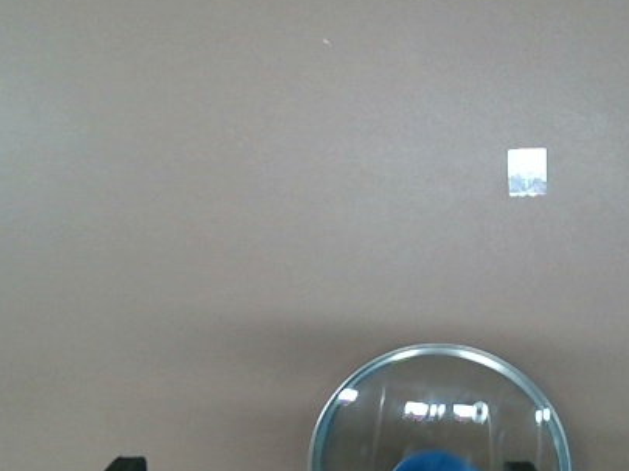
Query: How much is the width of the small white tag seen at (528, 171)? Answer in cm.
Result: 2.5 cm
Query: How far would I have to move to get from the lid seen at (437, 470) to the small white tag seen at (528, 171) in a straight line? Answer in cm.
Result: 19.5 cm
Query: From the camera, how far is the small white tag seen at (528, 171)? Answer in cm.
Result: 39.2 cm
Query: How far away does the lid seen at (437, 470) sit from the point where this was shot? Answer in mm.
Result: 355 mm
